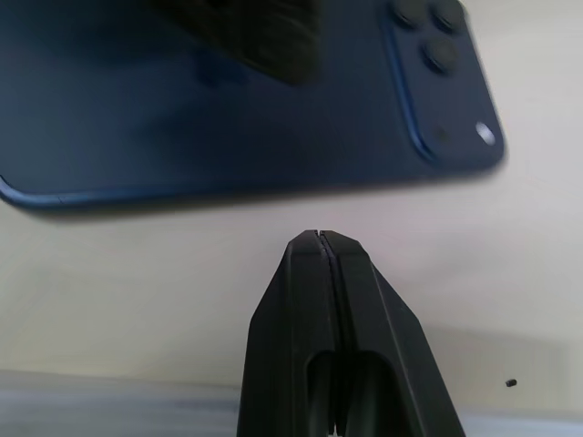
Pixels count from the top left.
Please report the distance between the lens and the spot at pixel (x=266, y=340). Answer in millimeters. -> 62 mm
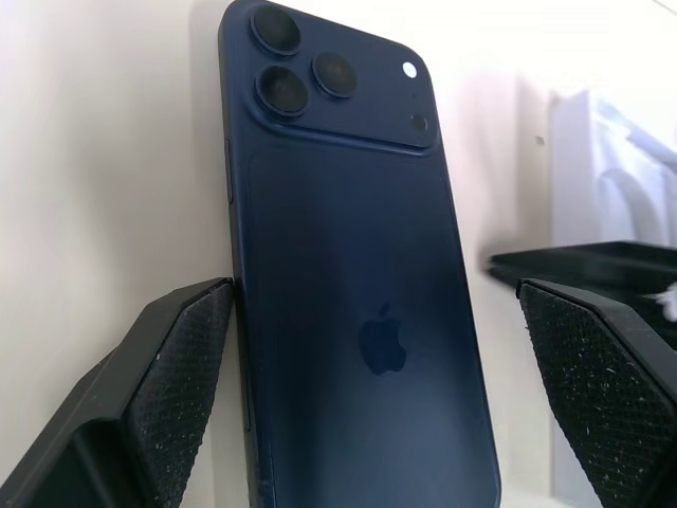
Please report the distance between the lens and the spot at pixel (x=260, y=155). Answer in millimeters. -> 101 mm
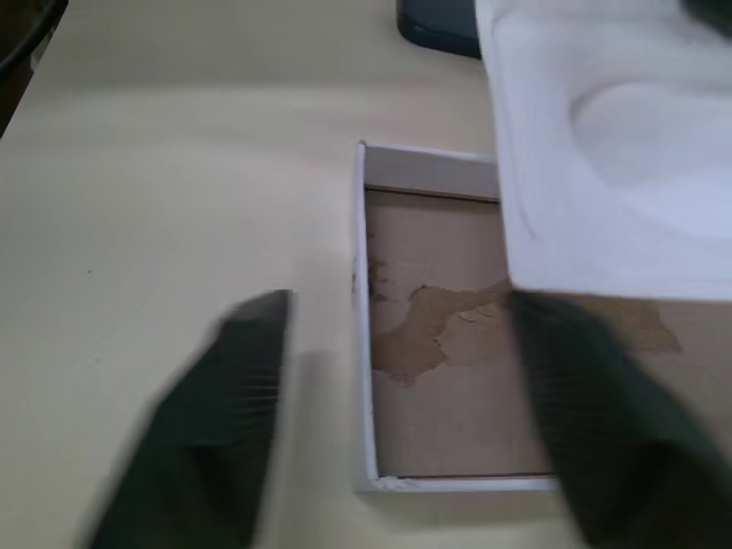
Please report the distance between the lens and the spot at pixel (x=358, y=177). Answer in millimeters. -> 135 mm
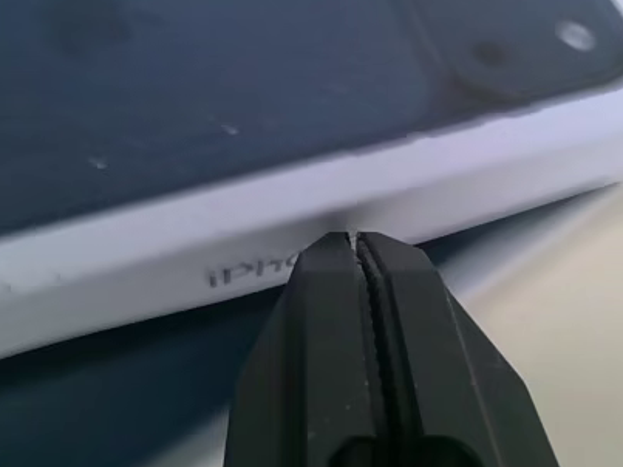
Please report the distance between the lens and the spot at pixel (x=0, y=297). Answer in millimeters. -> 79 mm
